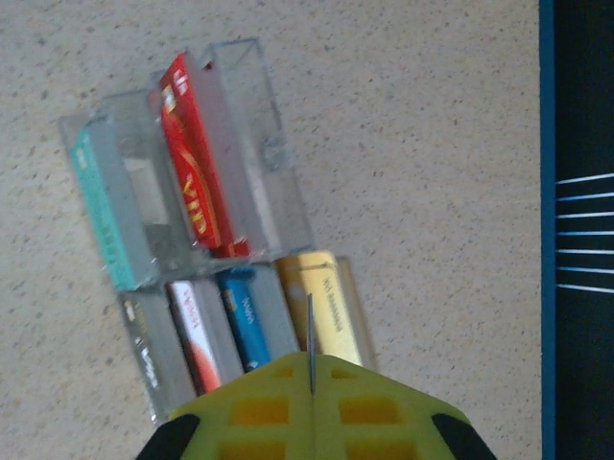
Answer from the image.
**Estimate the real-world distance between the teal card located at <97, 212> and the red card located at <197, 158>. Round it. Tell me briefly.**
Looks like 0.08 meters.

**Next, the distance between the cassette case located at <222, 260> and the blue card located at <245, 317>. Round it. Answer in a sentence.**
I get 0.03 meters.

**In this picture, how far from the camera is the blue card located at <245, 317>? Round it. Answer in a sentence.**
I'd say 0.18 meters.

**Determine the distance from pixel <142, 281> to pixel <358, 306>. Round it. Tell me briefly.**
roughly 0.11 meters

